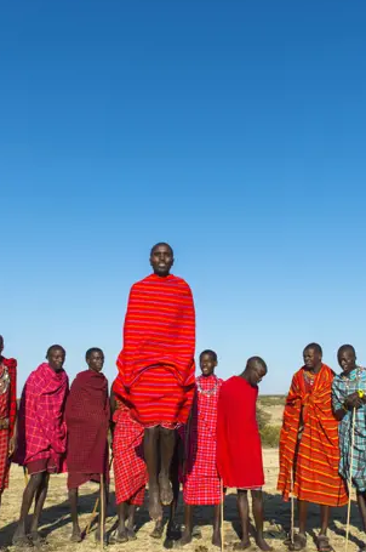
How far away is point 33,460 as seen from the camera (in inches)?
341

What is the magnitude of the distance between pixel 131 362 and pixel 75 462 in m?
2.61

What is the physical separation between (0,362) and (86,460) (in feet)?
5.89

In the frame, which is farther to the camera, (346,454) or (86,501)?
(86,501)

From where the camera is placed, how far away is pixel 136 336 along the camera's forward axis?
706 centimetres

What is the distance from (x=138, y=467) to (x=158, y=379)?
272 centimetres

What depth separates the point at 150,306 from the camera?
7.06 m

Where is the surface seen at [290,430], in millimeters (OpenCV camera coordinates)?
(1446, 2078, 8845)

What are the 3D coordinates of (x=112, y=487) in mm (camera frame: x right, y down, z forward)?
(-1611, 4821, 15192)

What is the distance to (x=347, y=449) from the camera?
8181 mm

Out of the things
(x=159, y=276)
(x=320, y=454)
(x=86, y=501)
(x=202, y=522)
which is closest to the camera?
(x=159, y=276)

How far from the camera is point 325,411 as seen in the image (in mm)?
8415

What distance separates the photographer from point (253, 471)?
8.15 meters

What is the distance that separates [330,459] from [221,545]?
174 cm

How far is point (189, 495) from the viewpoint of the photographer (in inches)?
345

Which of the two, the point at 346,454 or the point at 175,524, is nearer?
the point at 346,454

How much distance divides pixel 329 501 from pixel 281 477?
31.5 inches

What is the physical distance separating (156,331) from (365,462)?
313 centimetres

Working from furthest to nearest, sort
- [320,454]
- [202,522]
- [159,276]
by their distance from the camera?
1. [202,522]
2. [320,454]
3. [159,276]

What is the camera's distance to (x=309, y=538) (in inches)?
358

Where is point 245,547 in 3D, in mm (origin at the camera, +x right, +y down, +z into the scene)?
(784, 3402, 8279)

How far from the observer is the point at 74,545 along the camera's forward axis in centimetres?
865

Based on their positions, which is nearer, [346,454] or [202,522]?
[346,454]
